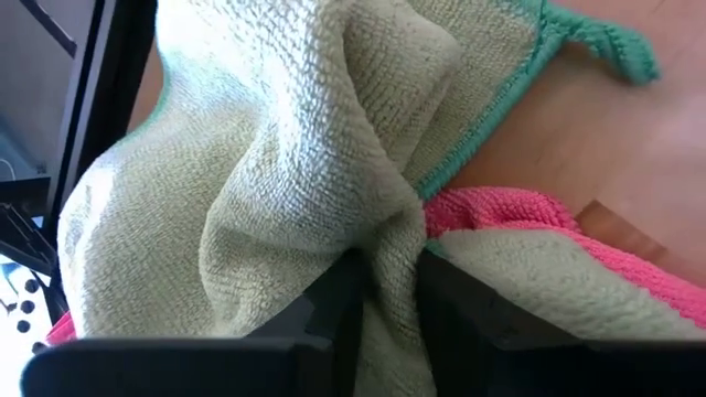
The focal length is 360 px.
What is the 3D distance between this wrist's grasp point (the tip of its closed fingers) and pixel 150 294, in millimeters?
77

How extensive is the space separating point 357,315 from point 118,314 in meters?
0.081

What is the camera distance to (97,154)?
0.619 ft

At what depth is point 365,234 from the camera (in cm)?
9.5

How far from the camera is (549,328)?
6.1 centimetres

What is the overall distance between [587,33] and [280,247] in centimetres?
9.9

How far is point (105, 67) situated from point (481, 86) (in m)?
0.167

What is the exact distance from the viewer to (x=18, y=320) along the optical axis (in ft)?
0.781

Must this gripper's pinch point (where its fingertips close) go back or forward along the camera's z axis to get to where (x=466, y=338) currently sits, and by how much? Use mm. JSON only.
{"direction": "back", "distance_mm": 42}

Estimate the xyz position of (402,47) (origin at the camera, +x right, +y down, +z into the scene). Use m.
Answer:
(0.012, -0.039, 0.090)

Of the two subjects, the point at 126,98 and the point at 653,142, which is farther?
the point at 126,98

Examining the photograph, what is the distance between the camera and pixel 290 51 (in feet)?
0.279

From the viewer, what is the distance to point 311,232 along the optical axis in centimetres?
9.3

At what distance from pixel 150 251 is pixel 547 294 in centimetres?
11.6

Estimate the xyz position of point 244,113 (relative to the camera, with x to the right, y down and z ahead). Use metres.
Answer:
(-0.037, -0.029, 0.117)

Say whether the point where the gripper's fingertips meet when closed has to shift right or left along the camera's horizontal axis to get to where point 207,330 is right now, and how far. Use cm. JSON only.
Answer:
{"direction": "left", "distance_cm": 5.7}

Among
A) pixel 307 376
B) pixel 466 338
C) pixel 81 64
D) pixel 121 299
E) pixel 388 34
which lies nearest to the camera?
pixel 307 376

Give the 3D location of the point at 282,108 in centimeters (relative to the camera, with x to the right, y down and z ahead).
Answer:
(-1.8, -2.4, 9.0)

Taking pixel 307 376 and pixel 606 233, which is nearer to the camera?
pixel 307 376

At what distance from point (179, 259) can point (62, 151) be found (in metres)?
0.133

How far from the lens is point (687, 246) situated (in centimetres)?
9.3

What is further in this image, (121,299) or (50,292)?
(50,292)

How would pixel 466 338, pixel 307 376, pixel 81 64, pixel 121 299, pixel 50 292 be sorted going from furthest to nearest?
1. pixel 50 292
2. pixel 81 64
3. pixel 121 299
4. pixel 466 338
5. pixel 307 376

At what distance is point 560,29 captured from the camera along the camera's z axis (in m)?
0.094

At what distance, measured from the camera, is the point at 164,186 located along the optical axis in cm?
11.9

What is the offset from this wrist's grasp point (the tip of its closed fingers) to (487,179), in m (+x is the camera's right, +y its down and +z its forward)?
(0.031, -0.026, 0.001)
